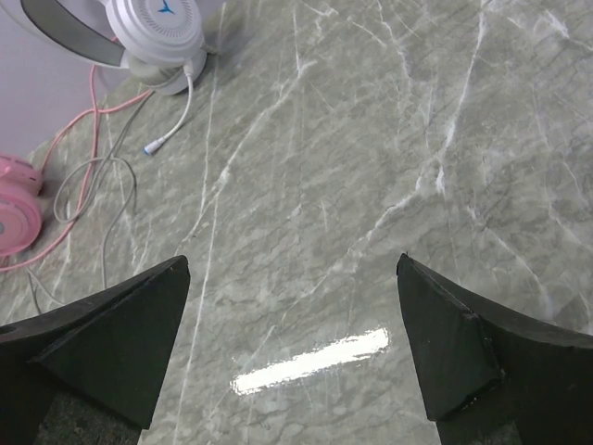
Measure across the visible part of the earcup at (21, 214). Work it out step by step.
Real size: about 9.1 cm
Endpoints: (21, 187), (21, 250)
Size in the image = 250 - 187 = 63 px
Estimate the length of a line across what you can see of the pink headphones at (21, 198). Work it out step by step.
Real size: about 13.2 cm
Endpoints: (21, 158), (21, 250)
Size in the image = 250 - 158 = 92 px
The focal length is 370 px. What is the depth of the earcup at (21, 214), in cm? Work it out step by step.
Depth = focal length * real size / size in the image = 370 * 9.1 / 63 = 53.4 cm
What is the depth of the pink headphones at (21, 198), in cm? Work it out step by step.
Depth = focal length * real size / size in the image = 370 * 13.2 / 92 = 53.1 cm
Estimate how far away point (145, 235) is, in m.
0.41
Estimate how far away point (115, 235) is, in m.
0.44
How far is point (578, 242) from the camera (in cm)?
21.8
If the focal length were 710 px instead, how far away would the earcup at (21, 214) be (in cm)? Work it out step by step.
Depth = focal length * real size / size in the image = 710 * 9.1 / 63 = 102.6 cm
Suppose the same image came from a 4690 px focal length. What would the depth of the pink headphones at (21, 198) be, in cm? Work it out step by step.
Depth = focal length * real size / size in the image = 4690 * 13.2 / 92 = 672.9 cm
